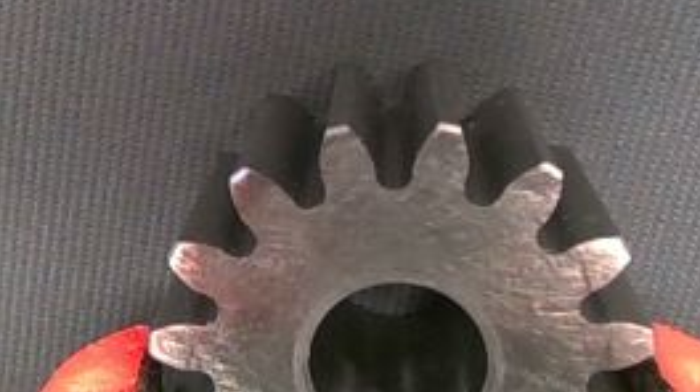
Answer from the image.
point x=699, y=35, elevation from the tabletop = 0 inches
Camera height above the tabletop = 4 inches
